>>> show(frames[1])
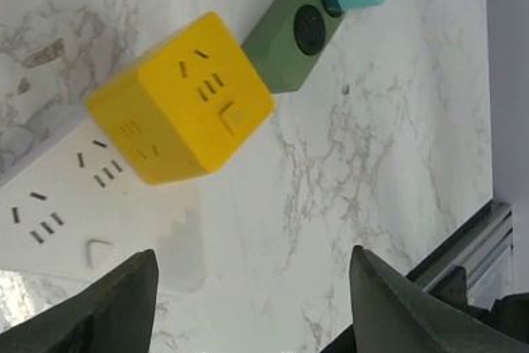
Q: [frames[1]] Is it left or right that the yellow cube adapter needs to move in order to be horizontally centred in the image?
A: right
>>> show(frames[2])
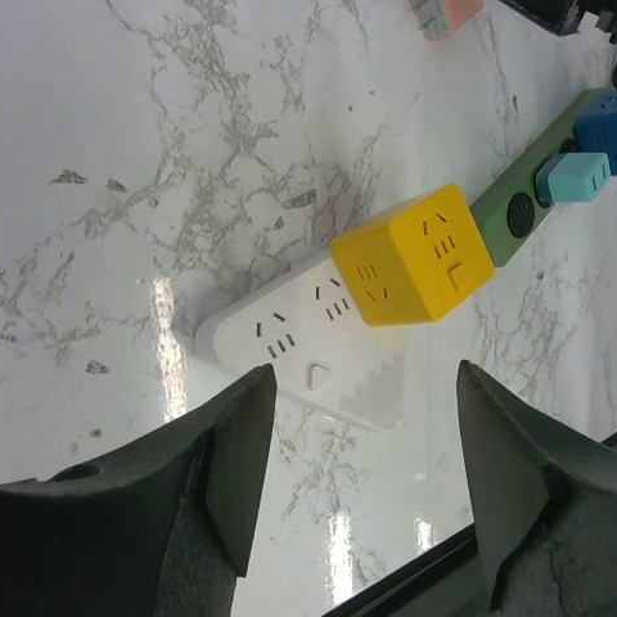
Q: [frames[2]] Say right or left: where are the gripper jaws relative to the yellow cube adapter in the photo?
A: left
